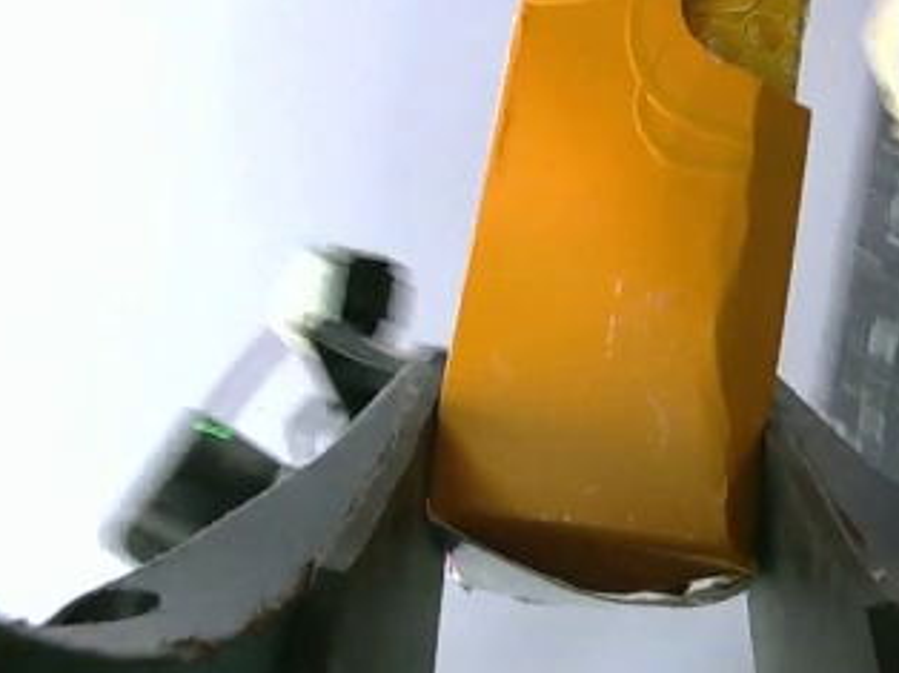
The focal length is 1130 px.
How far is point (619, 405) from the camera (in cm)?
12.0
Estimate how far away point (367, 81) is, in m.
0.927
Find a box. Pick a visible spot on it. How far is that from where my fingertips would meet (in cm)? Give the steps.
Where the fingertips would meet: pixel (599, 382), depth ~ 14.9 cm
Box: pixel (631, 267), depth ~ 12.3 cm
Forward = object depth - fingertip depth = 12.3 - 14.9 = -2.6 cm
Right of the fingertips ~ 0.4 cm
Down from the fingertips ~ -1.6 cm
Total distance = sqrt(forward**2 + right**2 + down**2) = sqrt((-2.6)**2 + 0.4**2 + (-1.6)**2) = 3.1 cm
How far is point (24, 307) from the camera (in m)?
0.892
